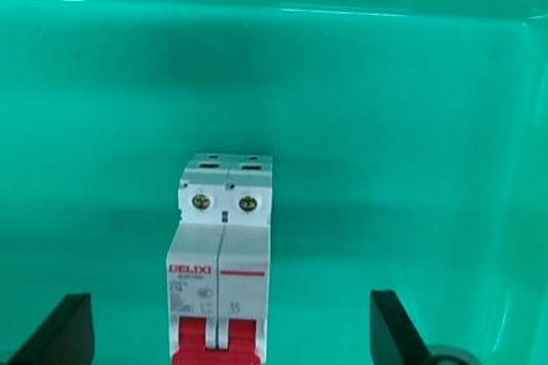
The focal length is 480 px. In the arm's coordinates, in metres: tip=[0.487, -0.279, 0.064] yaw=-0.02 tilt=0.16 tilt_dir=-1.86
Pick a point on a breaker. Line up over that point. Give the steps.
Breaker: pixel (220, 264)
Going straight down, the gripper lands at: (231, 296)
Error right in the picture ≈ -0.003 m
Error up in the picture ≈ 0.012 m
Picture right, in the arm's axes = (cos(yaw), sin(yaw)) = (cos(-0.02), sin(-0.02)) = (1.000, -0.020)
Picture up, in the arm's axes = (-sin(yaw), cos(yaw)) = (0.020, 1.000)
Move = error right · picture right + error up · picture up = -0.003 · (1.000, -0.020) + 0.012 · (0.020, 1.000) = (-0.003, 0.012) m
Target = tip + move = (0.487, -0.279) + (-0.003, 0.012) = (0.484, -0.267) m
Distance to move = √((-0.003)² + 0.012²) = 0.012 m
Already lined up (within 0.02 m)? 0.012 < 0.02, so yes
